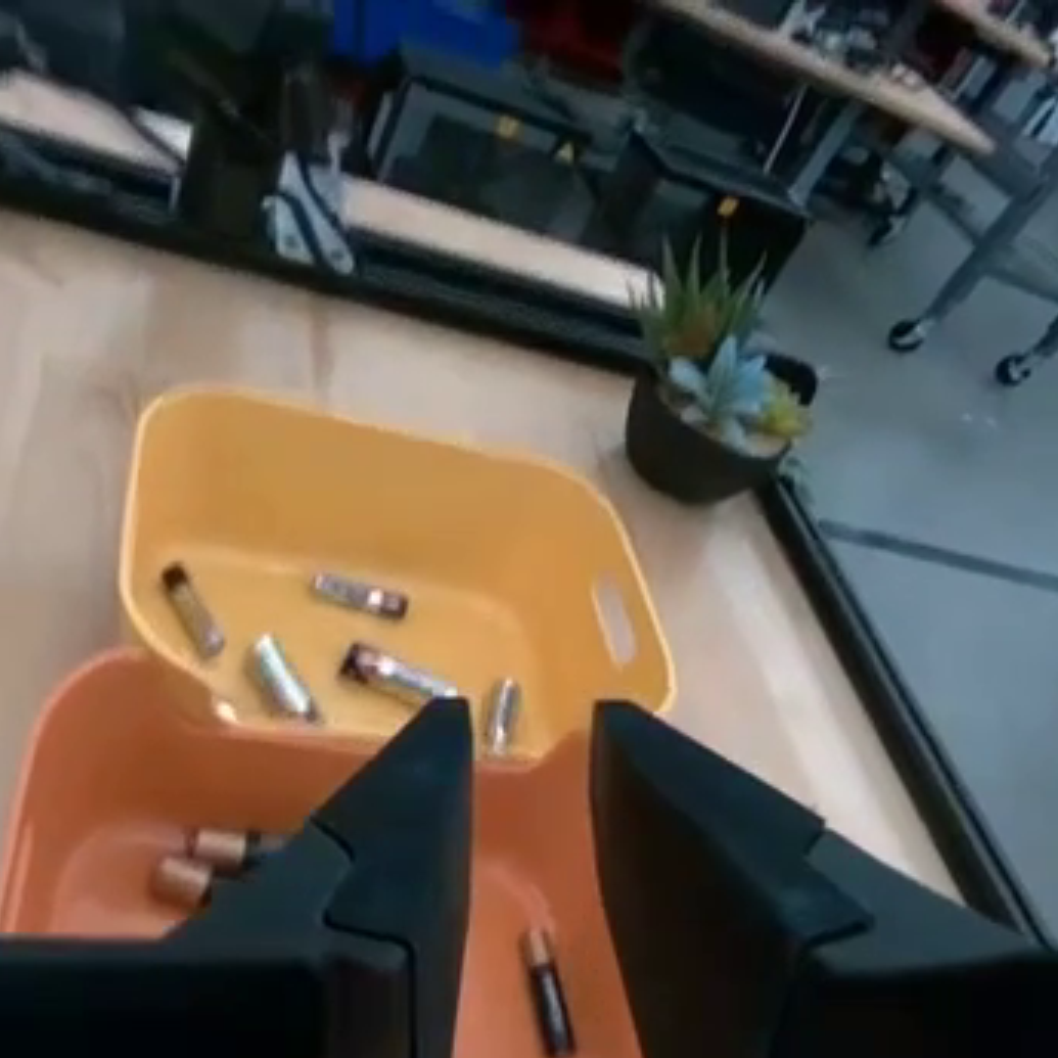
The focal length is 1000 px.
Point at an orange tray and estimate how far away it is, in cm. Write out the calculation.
Location: (286, 492)
Edges: (124, 538), (655, 617)
Apparent size = sqrt((655 - 124)**2 + (617 - 538)**2) = 537 px
Physical size ~ 21.2 cm
Depth = focal length * physical size / apparent size = 1000 * 21.2 / 537 = 39.5 cm
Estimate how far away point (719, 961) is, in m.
0.069
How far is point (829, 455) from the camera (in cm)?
262.8
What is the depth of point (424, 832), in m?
0.072
